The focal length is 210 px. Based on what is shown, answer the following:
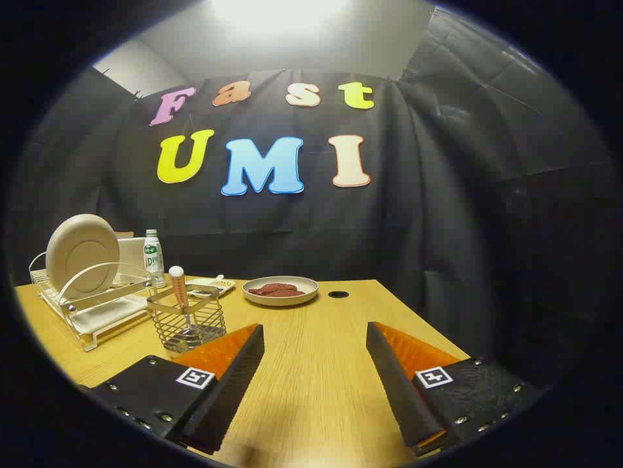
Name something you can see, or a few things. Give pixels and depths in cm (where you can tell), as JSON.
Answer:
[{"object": "wire basket", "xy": [188, 322]}, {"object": "small tray", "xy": [210, 286]}, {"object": "rack", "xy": [93, 305]}, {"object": "dish", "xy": [280, 290], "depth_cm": 53.1}]

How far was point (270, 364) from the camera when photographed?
23.3cm

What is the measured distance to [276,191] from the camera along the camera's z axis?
871mm

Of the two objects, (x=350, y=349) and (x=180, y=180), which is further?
(x=180, y=180)

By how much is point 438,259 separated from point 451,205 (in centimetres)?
24.0

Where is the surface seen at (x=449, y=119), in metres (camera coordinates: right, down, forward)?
(0.565, -0.560, 0.619)

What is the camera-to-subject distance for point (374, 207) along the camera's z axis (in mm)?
862

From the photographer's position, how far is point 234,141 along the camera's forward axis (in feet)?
2.864

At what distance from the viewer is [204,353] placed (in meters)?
0.091

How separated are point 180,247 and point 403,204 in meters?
0.991

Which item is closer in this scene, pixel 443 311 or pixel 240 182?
pixel 443 311

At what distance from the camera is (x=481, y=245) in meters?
0.529

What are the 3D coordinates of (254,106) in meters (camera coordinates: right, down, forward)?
(-0.309, -0.771, 0.904)

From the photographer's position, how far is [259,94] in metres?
0.918

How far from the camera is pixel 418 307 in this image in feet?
2.482

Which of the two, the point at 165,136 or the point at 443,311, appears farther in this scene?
the point at 165,136

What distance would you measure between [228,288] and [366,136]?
37.15 inches

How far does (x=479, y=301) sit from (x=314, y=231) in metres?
0.702
